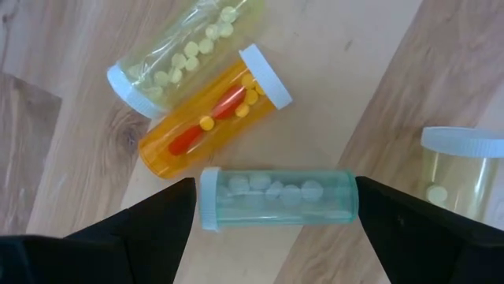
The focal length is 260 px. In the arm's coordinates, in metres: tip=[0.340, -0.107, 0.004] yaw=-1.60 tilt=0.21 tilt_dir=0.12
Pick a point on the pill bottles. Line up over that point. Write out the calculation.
Pill bottles: at (275, 199)
Where the gripper would land: (277, 189)
Error right in the image: about -0.001 m
Error up in the image: about -0.003 m
Image right, in the arm's axes = (cos(yaw), sin(yaw)) = (cos(-1.60), sin(-1.60)) = (-0.029, -1.000)
Image up, in the arm's axes = (-sin(yaw), cos(yaw)) = (1.000, -0.029)
Move = error right * image right + error up * image up = -0.001 * (-0.029, -1.000) + (-0.003) * (1.000, -0.029) = (-0.003, 0.001) m
Goal = tip + move = (0.340, -0.107) + (-0.003, 0.001) = (0.337, -0.106) m
Length of the move = sqrt((-0.003)^2 + 0.001^2) = 0.003 m
Lined up to begin with (within 0.02 m)? 0.003 < 0.02, so yes
